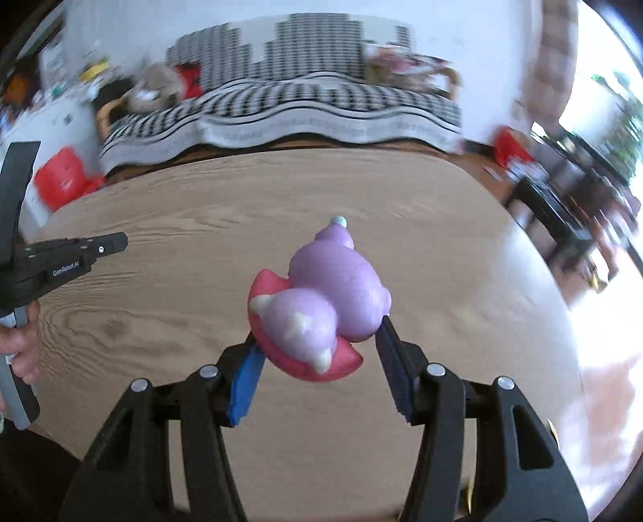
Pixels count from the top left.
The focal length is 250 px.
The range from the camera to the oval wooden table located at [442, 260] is 25.6 centimeters.
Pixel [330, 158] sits 41.7 centimeters from the camera.
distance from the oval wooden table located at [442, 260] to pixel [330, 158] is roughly 27.4 centimeters
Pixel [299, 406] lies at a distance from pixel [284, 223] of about 20.6 centimeters.
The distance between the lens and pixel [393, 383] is 8.2 centimeters.
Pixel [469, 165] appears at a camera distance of 145.7 centimeters.
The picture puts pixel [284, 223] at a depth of 29.4 centimeters.
